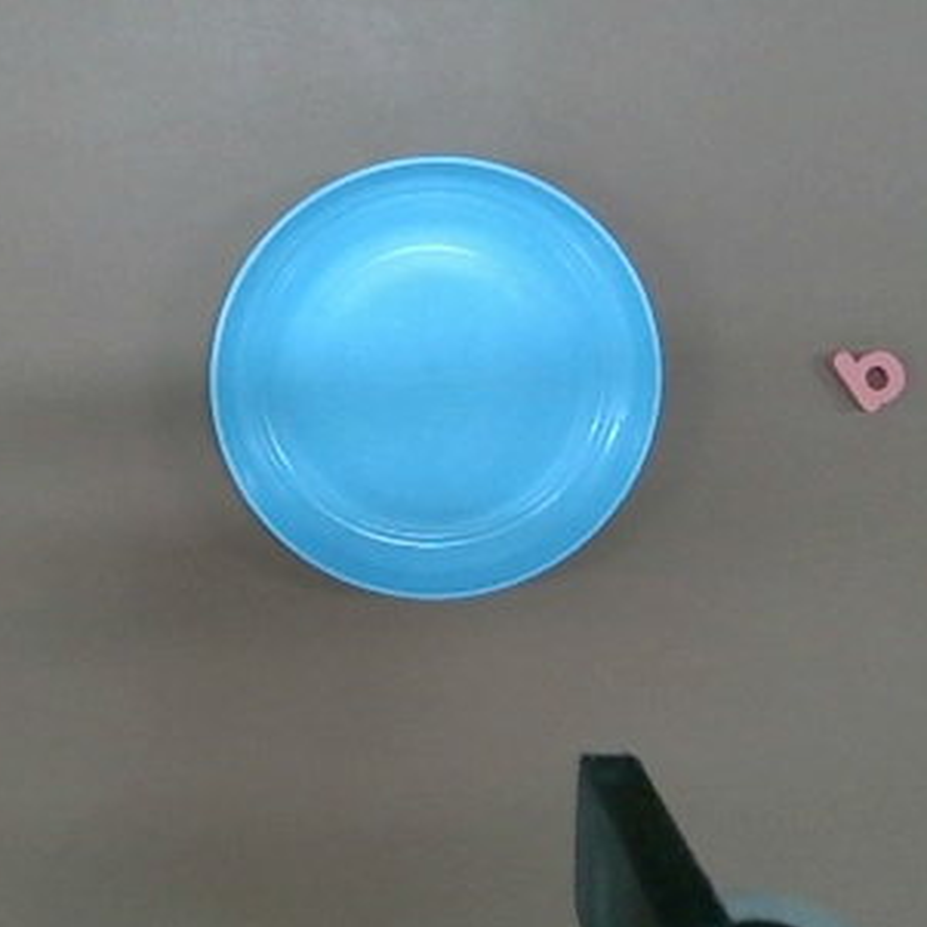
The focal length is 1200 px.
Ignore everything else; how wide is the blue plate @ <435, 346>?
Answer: 19.8cm
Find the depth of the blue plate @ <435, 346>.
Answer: 54.2cm
